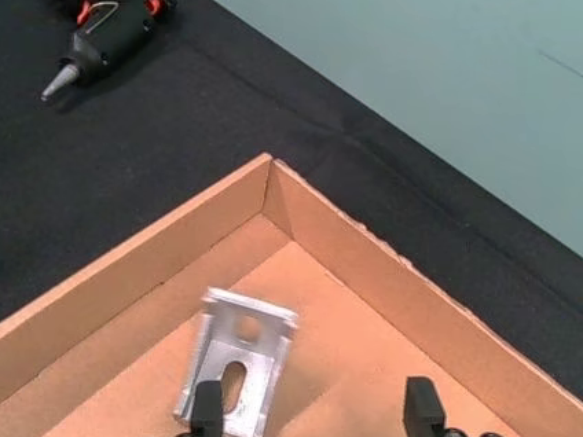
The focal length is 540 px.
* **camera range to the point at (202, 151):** 30.4 centimeters
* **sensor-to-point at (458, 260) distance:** 29.0 centimeters
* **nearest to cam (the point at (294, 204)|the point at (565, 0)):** The point at (294, 204)
